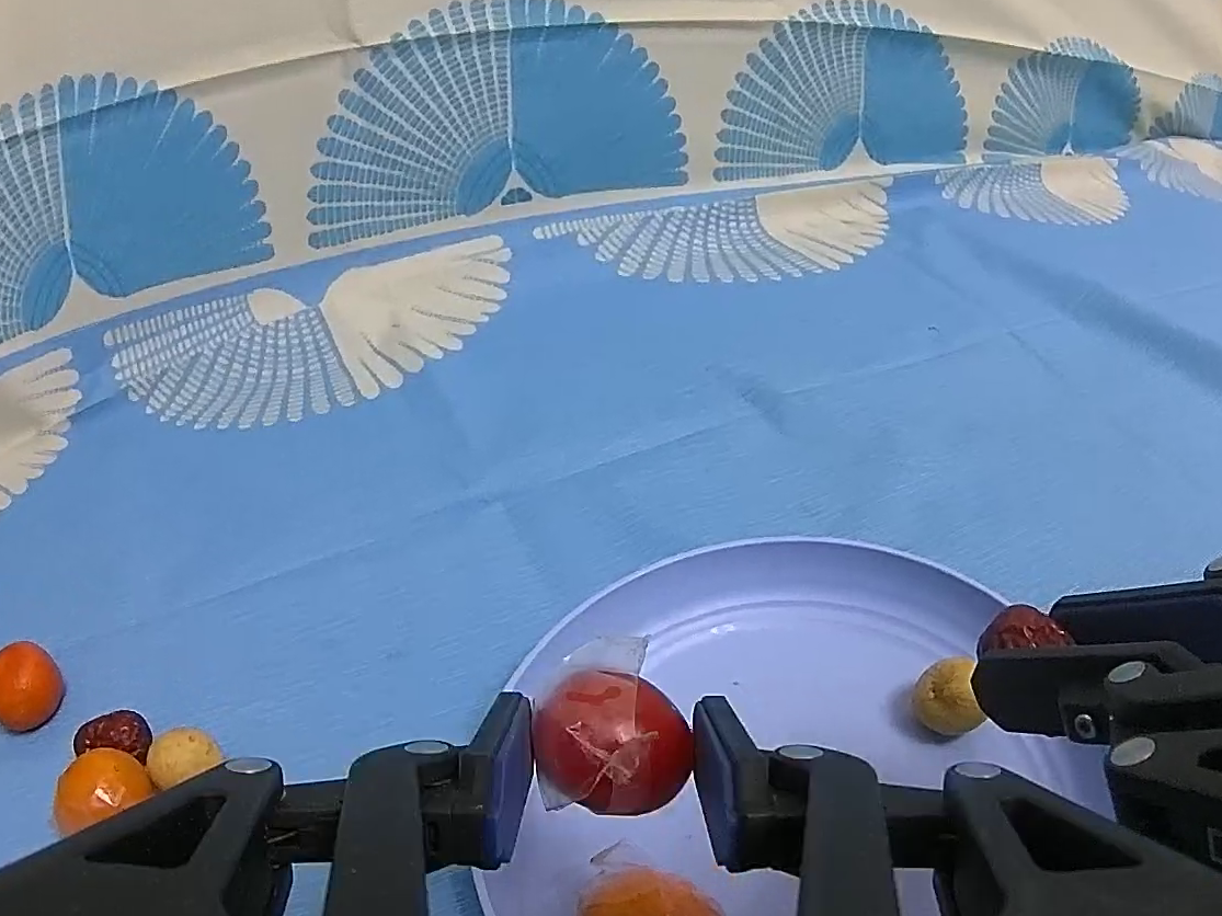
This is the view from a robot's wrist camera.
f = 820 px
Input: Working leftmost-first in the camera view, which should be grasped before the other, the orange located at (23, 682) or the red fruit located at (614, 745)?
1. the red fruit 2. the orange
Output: 2
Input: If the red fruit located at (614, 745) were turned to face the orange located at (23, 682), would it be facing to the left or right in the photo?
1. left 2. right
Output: 1
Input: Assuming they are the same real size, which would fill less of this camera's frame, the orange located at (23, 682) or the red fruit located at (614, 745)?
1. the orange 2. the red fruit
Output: 1
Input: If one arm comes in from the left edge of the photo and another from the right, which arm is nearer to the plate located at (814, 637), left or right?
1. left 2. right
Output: 2
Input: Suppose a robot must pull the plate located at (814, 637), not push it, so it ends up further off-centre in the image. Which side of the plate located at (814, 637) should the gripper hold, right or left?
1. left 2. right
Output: 2
